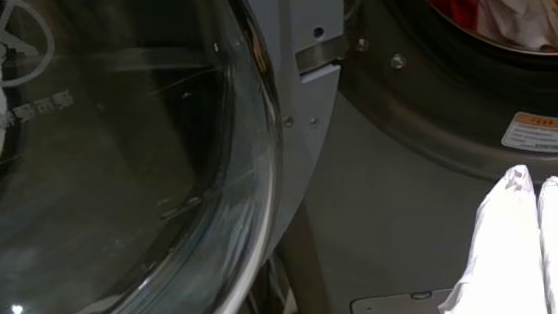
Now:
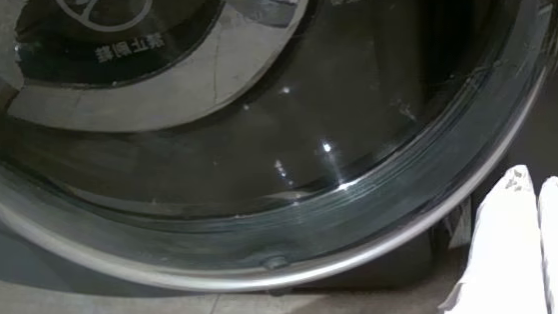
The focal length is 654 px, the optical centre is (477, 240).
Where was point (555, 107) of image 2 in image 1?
[347, 167]
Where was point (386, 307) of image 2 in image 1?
out of view
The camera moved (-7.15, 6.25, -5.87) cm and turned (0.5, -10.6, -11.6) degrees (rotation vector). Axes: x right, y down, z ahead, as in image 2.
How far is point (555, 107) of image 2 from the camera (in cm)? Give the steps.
Same point in image 1: (347, 167)
Lens distortion: small
Without the rotation = (347, 167) rotated by (-0.5, 10.6, 11.6) degrees = (485, 162)
Disparity in x = 485 - 555 = -70 px
Pixels from centre = 485 - 477 = 8 px
Depth = (focal length * move right - pixels from centre * move ahead) / disparity = (654 * (-7.15) - 8 * (-5.87)) / (-70) = (-4676.1 - (-46.96)) / (-70) = -4629.14 / (-70) = 66.1 cm
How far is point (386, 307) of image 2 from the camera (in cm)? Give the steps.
Same point in image 1: out of view, so can't triangulate
Estimated depth ~ 90.2 cm
